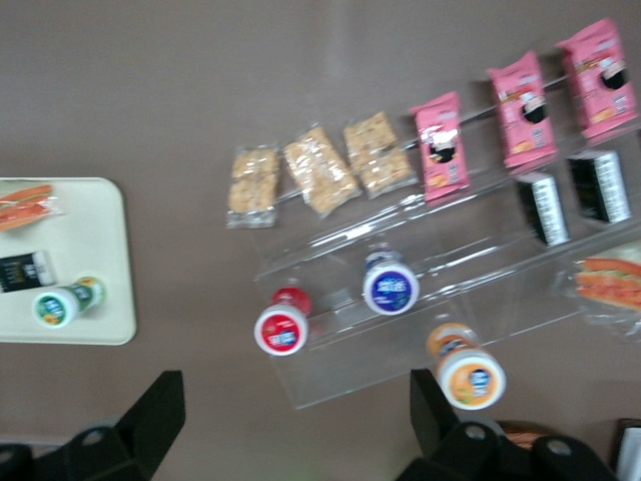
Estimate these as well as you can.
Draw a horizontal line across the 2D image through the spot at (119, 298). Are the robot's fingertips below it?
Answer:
yes
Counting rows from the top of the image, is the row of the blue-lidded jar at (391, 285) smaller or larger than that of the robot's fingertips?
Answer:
smaller
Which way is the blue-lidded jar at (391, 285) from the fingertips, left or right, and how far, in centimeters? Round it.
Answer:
right by 8 centimeters
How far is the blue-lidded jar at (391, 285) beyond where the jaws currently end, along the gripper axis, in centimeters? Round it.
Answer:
24 centimeters
